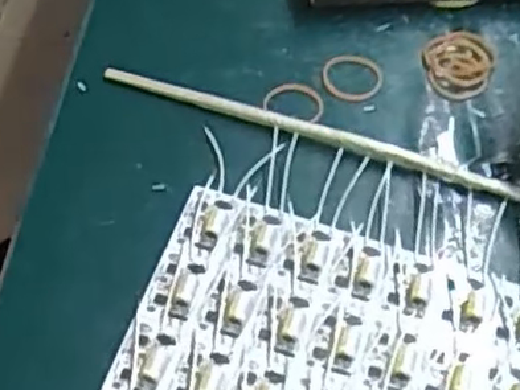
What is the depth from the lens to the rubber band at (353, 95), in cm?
43.4
